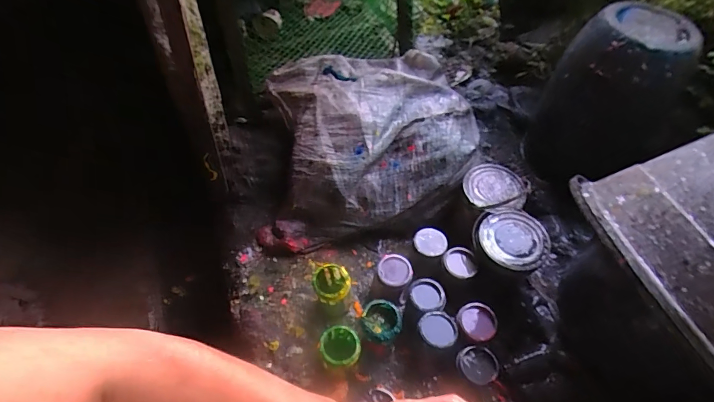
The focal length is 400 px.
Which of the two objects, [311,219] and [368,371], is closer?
[368,371]

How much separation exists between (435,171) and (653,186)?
56.0cm

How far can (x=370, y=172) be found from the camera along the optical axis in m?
1.213

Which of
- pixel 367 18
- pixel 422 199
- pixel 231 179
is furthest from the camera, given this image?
pixel 367 18

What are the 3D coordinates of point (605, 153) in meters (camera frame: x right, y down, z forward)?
(0.799, -0.154, 1.303)

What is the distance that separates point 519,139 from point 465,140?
521mm

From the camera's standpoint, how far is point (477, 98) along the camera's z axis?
1668 mm

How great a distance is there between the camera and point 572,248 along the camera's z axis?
123.4cm

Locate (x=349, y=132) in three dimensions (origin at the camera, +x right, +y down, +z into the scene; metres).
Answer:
(-0.024, -0.208, 1.229)

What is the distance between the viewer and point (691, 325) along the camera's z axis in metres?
0.592

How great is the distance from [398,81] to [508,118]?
1.835ft

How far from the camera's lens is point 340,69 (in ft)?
4.552

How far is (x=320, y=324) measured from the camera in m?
1.122

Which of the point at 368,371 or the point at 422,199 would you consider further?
the point at 422,199

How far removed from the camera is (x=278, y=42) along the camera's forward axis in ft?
4.796

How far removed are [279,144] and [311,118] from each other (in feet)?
0.610

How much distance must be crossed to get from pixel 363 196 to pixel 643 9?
3.235ft

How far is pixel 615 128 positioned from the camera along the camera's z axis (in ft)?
4.039

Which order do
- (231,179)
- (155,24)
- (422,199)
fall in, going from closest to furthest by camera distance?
1. (155,24)
2. (422,199)
3. (231,179)

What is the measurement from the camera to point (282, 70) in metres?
1.359

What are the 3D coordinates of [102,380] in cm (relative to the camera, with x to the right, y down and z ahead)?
(-19.8, 13.9, 31.4)

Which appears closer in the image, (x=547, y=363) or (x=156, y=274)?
(x=547, y=363)

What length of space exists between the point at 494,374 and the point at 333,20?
4.462 feet
